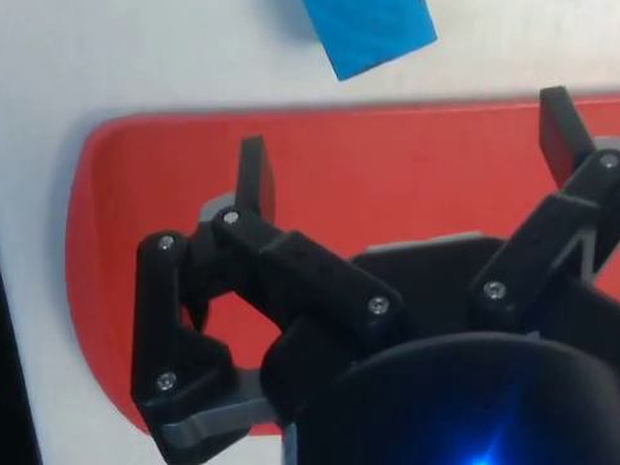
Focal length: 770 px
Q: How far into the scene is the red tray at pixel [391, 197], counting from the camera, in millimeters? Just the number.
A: 458
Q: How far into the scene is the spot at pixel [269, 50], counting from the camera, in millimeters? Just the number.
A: 403
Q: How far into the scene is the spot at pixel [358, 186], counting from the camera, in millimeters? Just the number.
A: 451
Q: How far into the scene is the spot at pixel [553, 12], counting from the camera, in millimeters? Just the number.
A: 401
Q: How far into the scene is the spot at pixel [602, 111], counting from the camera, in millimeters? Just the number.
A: 433
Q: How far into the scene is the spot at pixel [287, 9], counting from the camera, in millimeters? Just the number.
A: 391
